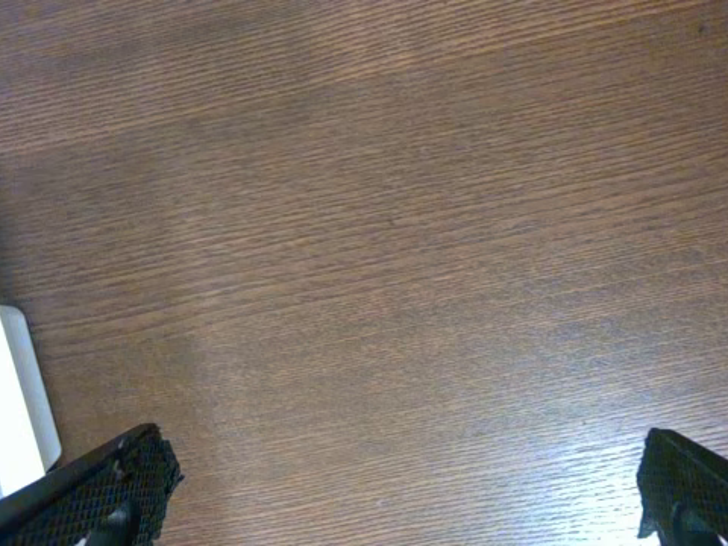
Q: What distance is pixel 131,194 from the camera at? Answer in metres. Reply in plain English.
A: Pixel 131,194 sits 0.275m from the camera.
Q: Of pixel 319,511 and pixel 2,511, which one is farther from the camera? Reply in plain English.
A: In this photo, of pixel 2,511 and pixel 319,511, the more distant one is pixel 319,511.
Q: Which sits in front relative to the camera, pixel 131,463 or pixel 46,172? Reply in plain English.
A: In this photo, of pixel 131,463 and pixel 46,172, the one closer to the camera is pixel 131,463.
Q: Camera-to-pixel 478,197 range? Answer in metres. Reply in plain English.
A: Looking through the camera, pixel 478,197 is about 0.248m away.
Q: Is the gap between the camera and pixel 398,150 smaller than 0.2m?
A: no
